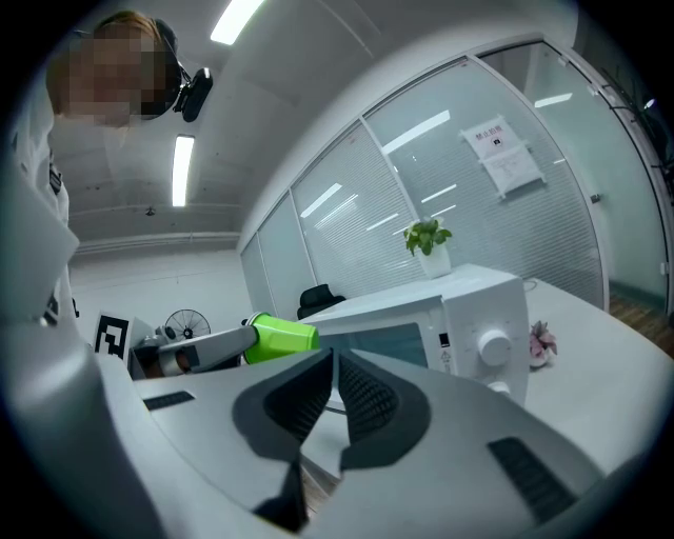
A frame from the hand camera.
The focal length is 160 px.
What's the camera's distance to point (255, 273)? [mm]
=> About 2550 mm.
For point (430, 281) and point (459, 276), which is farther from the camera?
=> Point (430, 281) is further.
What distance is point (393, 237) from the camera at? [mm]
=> It's about 1062 mm away.
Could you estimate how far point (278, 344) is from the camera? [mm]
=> Somewhere near 160 mm.
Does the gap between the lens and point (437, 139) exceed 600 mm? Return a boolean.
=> true
